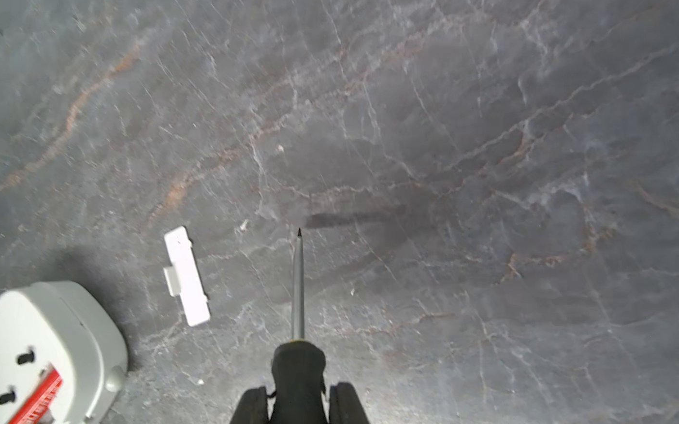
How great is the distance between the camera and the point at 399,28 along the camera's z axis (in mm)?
183

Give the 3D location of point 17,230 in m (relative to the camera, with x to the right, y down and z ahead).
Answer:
(-0.265, 0.014, 0.233)

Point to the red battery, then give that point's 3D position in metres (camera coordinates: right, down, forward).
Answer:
(36,403), at (-0.183, 0.108, 0.168)

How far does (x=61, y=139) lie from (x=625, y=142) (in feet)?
1.138

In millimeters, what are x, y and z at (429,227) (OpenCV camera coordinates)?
(44, 8, 171)

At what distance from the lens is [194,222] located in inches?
7.84

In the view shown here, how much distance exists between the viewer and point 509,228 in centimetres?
16.4

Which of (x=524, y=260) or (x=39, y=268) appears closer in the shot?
(x=524, y=260)

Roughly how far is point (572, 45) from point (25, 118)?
1.219 ft

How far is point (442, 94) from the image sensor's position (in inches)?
6.91

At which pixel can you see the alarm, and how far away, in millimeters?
(56,320), 176 millimeters

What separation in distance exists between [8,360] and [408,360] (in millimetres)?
247

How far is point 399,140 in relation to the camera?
0.178m

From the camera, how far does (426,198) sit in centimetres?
17.2

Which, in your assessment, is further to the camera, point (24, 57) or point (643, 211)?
point (24, 57)

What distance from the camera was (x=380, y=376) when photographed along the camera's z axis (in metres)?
0.170

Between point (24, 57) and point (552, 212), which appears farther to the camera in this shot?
point (24, 57)

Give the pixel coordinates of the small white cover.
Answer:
(186,275)

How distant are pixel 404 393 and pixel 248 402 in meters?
0.108

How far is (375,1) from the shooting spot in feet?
0.614

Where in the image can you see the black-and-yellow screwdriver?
(297, 289)
